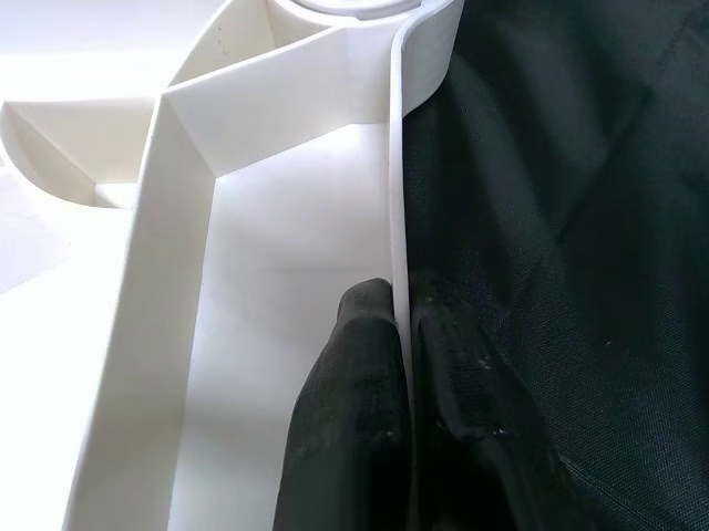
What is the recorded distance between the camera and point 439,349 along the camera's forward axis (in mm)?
65

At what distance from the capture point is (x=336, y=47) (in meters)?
0.129

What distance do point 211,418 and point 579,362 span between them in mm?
95

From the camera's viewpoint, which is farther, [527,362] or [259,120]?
[259,120]

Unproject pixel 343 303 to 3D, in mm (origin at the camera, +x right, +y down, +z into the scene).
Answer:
(-3, 7, 82)

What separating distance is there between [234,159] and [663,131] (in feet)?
0.459

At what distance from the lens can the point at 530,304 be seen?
0.117 m

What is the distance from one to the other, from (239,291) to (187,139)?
0.052 meters

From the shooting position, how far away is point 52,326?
140 mm

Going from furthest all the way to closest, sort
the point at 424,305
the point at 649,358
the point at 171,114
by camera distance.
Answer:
the point at 171,114
the point at 649,358
the point at 424,305

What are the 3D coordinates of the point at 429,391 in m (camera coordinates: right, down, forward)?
(0.010, 0.017, 0.062)

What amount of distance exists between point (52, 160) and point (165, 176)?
1.62 inches

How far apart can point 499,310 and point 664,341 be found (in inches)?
1.55

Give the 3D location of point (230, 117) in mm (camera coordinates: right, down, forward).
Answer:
(-41, -47, 143)

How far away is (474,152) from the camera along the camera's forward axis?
14.2cm

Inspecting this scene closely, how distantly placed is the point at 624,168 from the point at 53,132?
179mm

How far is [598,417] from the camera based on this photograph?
0.102 metres

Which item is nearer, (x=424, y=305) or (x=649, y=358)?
(x=424, y=305)

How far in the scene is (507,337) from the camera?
113 millimetres

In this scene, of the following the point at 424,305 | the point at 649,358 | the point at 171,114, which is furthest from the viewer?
the point at 171,114

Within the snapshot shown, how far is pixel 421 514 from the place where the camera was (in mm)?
67

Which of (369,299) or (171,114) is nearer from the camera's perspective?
(369,299)

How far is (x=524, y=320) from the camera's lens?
0.377 feet
